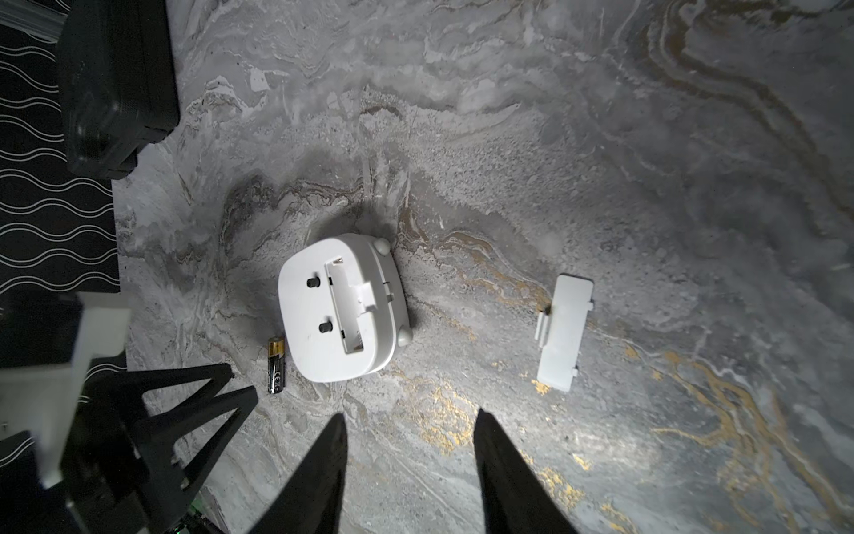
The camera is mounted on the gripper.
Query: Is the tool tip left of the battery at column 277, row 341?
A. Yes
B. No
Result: B
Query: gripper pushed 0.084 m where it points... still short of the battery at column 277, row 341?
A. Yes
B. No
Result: A
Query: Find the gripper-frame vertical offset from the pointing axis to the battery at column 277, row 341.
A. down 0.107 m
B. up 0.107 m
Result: A
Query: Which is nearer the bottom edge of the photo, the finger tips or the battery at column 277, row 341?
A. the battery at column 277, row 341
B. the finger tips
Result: B
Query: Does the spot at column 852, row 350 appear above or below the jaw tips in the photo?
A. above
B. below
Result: A
